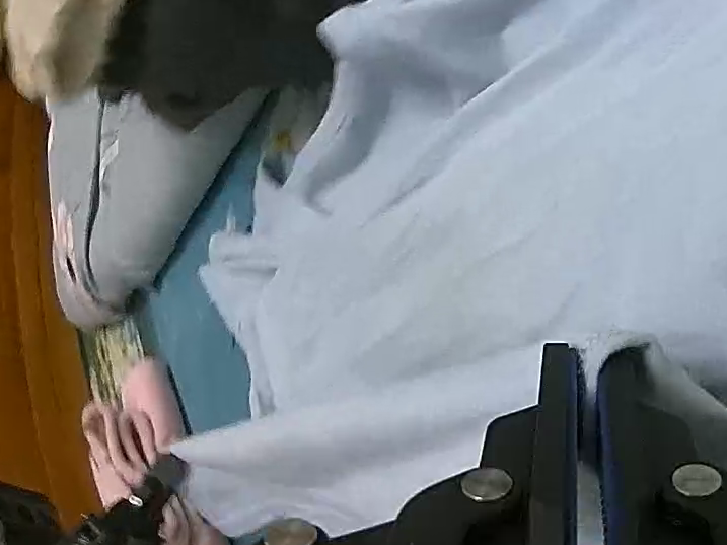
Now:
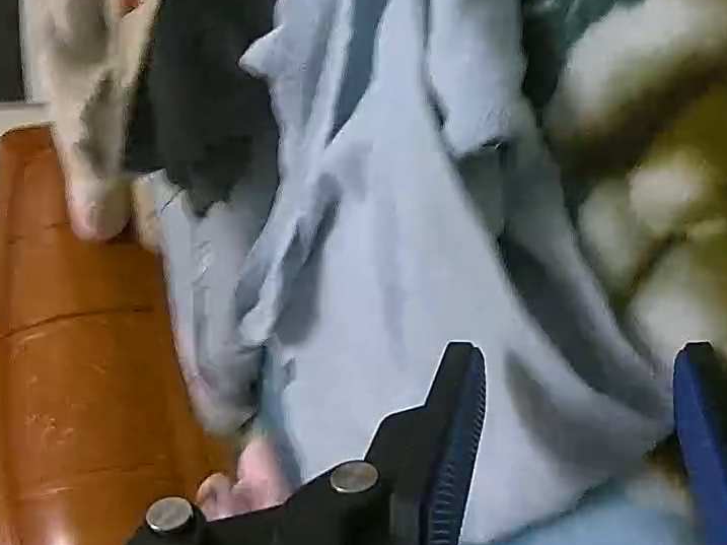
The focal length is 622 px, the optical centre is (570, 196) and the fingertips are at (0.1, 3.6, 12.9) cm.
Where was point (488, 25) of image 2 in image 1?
out of view
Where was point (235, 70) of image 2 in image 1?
[287, 16]
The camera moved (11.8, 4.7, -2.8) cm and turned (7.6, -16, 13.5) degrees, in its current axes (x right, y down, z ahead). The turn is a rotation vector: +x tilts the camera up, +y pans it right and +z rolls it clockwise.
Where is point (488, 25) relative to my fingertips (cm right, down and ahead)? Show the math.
Match in image 1: out of view, so can't triangulate
Estimated depth ≈ 15.5 cm
Right of the camera = (x - centre x) × depth / focal length = (488 - 570) × 15.5 / 622 = -2.0 cm
Down from the camera = (y - centre y) × depth / focal length = (25 - 196) × 15.5 / 622 = -4.3 cm
Offset = (right, down, depth) - fingertips = (-2.0, -4.3, 15.5) - (0.1, 3.6, 12.9) = (-2.1, -7.9, 2.6) cm
Between the fingers? no
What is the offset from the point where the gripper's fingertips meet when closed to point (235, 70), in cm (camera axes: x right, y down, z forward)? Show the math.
Match in image 1: (287, 16)
Lens distortion: too large to triangulate
Estimated depth ≈ 29.6 cm
Right of the camera ≈ -18.1 cm
Down from the camera ≈ -6.8 cm
Offset = (right, down, depth) - fingertips = (-18.1, -6.8, 29.6) - (0.1, 3.6, 12.9) = (-18.2, -10.4, 16.7) cm
Between the fingers? no
